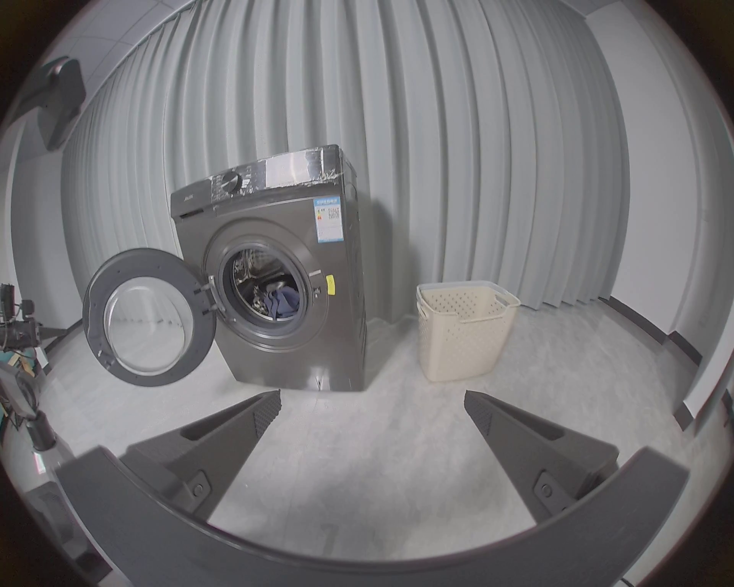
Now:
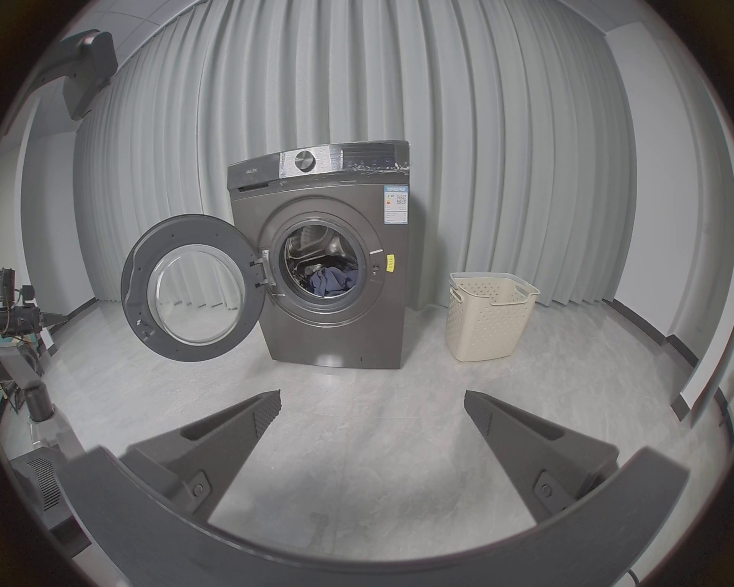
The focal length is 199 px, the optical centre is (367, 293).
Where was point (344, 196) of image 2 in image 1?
[273, 215]
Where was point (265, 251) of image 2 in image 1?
[211, 277]
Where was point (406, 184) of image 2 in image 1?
[338, 194]
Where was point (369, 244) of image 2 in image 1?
[305, 265]
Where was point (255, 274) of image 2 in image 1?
[201, 302]
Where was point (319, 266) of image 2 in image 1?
[281, 284]
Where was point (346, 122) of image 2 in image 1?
[301, 130]
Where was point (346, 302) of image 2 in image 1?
[293, 325]
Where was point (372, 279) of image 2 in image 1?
[315, 302]
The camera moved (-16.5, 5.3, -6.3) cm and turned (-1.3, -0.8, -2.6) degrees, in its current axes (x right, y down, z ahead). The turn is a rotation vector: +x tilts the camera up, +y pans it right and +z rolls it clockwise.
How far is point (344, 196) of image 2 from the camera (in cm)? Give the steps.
Match in image 1: (273, 215)
Lens distortion: too large to triangulate
Depth by eye ≈ 53.6 cm
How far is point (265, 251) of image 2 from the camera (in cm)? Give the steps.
Match in image 1: (211, 277)
Lens distortion: too large to triangulate
Depth by eye ≈ 63.6 cm
